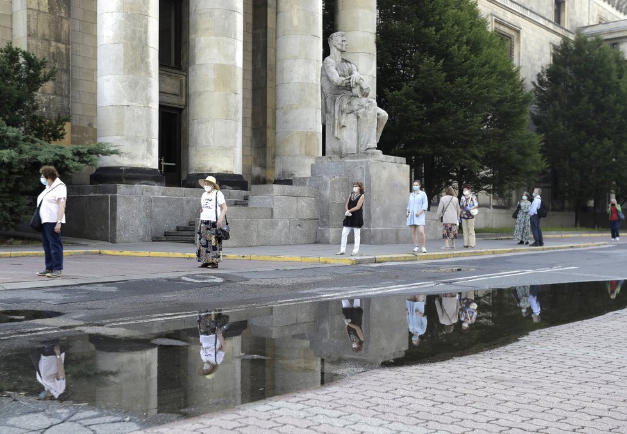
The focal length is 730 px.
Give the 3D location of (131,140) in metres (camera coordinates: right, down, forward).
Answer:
(-5.29, -2.22, 21.09)

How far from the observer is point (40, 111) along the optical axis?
23.0 metres

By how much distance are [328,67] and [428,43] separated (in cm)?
1181

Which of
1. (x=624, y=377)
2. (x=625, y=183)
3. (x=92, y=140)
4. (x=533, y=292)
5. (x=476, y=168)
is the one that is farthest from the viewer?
(x=625, y=183)

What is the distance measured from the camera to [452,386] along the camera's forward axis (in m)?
5.21

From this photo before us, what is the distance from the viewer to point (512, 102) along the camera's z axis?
118 feet

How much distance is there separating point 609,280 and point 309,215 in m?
10.2

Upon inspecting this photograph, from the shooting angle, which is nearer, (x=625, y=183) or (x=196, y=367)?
(x=196, y=367)

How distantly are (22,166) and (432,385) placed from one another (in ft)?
48.4

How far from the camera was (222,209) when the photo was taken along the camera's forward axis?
13.8 metres

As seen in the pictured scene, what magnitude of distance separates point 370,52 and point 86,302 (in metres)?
21.9

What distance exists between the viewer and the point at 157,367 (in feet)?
18.6

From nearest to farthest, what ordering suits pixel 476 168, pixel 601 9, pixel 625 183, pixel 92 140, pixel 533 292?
pixel 533 292 → pixel 92 140 → pixel 476 168 → pixel 625 183 → pixel 601 9

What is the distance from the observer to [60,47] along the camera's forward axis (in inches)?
942

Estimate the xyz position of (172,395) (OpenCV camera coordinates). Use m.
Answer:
(-0.95, 1.20, 4.89)

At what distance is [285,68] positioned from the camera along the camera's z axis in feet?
89.2

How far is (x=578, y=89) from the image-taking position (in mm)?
52531

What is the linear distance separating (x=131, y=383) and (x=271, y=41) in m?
28.8

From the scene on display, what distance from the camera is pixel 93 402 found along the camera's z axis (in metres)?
4.67

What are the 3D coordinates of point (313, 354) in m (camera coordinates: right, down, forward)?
(0.00, 1.20, 6.33)

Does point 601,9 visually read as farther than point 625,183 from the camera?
Yes

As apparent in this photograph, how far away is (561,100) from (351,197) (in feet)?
129

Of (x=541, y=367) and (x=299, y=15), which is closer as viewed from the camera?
(x=541, y=367)
